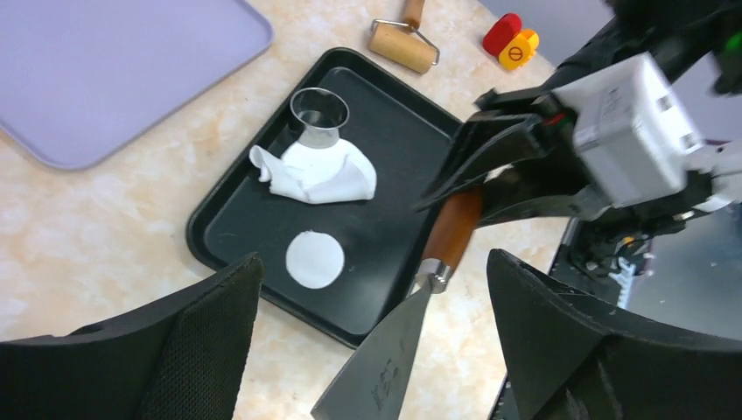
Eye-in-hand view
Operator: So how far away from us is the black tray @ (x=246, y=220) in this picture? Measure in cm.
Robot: 41.3 centimetres.
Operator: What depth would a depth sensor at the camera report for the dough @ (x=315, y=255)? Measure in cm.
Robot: 42.4 centimetres.
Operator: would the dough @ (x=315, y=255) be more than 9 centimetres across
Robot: No.
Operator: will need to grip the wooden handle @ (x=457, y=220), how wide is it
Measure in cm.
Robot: 2.5 centimetres.
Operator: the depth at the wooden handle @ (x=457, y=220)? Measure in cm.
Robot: 24.7 centimetres.
